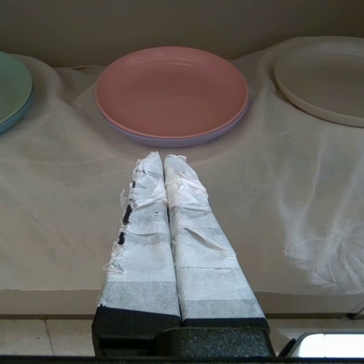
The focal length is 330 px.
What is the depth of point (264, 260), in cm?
44.5
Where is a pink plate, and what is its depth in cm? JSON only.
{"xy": [171, 91], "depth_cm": 46.7}
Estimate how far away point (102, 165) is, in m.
0.384
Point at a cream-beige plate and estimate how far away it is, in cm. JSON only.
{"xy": [357, 83], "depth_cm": 46.4}
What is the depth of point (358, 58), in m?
0.493
